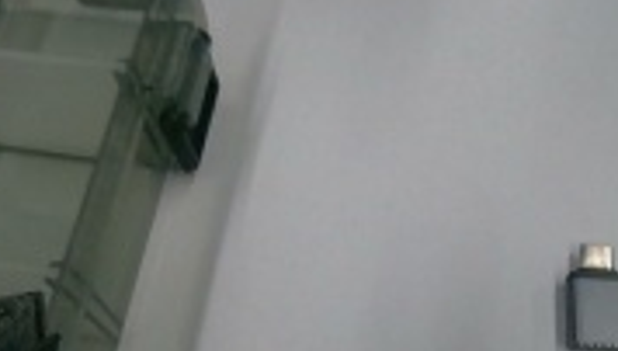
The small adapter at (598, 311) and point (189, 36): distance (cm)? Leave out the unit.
12
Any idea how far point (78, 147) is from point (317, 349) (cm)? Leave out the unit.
8
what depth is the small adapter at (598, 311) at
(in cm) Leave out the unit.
17
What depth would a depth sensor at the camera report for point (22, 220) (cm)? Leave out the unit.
20
